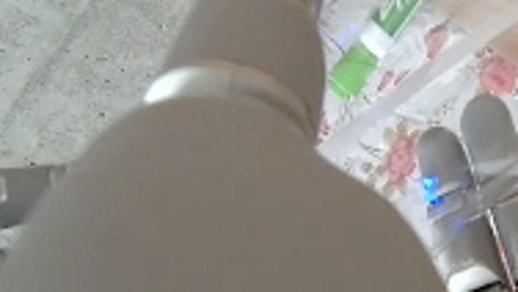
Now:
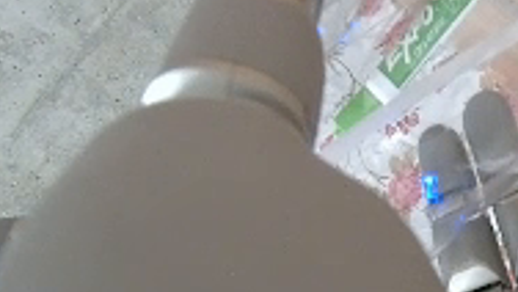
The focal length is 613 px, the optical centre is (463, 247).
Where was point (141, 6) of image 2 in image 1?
out of view
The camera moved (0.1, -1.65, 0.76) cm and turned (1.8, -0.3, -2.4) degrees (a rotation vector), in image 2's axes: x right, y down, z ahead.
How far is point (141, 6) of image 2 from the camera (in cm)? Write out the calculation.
Same point in image 1: out of view, so can't triangulate
Estimated depth ≈ 77.9 cm
